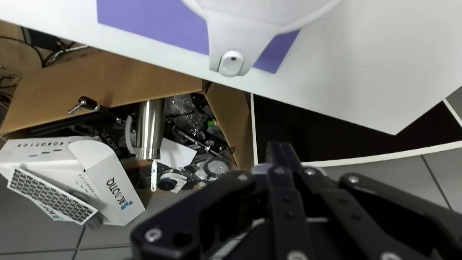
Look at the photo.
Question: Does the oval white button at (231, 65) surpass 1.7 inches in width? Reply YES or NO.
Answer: NO

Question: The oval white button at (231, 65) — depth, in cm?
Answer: 20.1 centimetres

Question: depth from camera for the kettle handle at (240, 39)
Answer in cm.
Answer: 17.8 centimetres

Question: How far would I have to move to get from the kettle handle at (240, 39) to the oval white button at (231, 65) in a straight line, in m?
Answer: 0.026 metres

